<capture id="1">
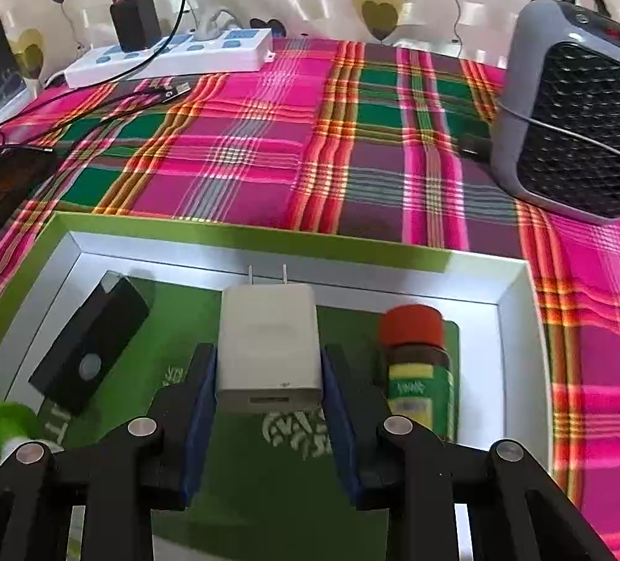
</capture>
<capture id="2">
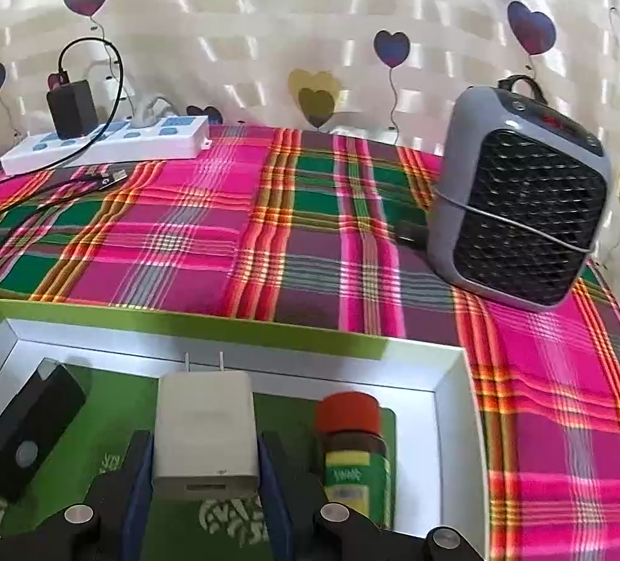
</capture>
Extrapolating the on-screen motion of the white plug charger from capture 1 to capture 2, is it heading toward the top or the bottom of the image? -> the bottom
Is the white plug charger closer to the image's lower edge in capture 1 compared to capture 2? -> no
